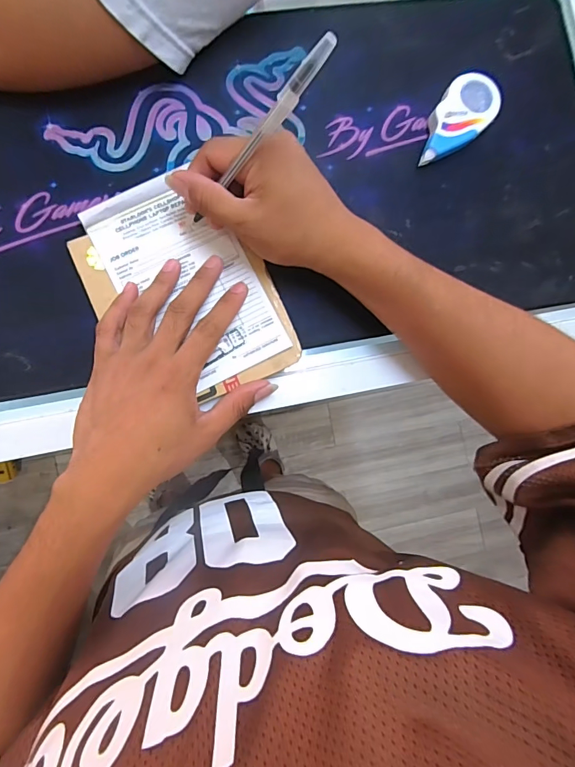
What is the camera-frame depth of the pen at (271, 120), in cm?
27.1
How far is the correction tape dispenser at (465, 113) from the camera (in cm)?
35.7
